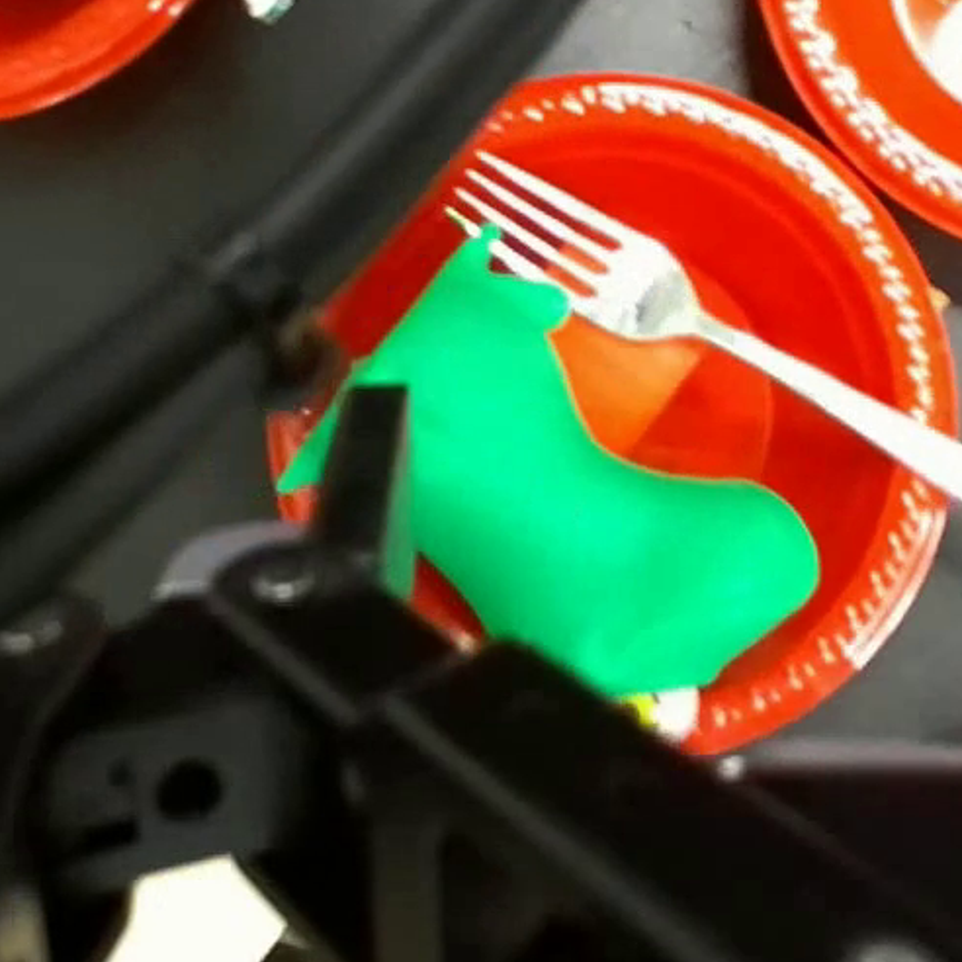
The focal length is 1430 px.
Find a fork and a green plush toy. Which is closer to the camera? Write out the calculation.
Fork: at (568, 247), depth ≈ 36.7 cm
Green plush toy: at (630, 566), depth ≈ 32.6 cm
Comparison: 32.6 < 36.7
Closer: green plush toy
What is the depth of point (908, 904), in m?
0.074
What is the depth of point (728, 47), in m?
0.421
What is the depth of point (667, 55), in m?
0.421
